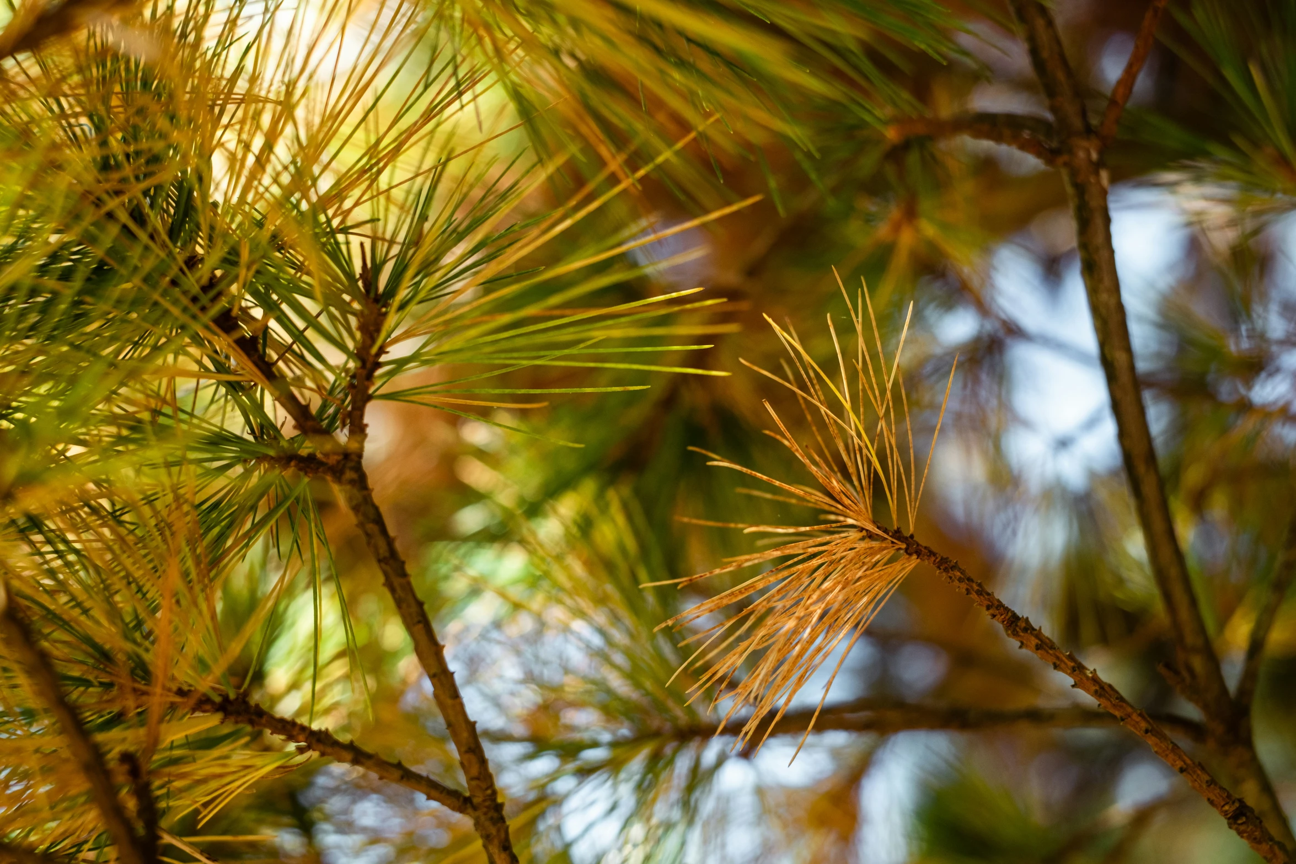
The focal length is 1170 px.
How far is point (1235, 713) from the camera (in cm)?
45.6
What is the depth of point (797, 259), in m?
0.713
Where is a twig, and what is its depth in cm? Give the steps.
Location: (911, 719)
Opposite edges: (497, 740), (1197, 724)
Size in the image = √((1197 − 497)² + (740 − 724)²) = 700 px
Real size ≈ 31.0 cm
Distance from the camera = focal length × real size / size in the image = 1170 × 31.0 / 700 = 51.8 cm
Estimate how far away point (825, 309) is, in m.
0.696
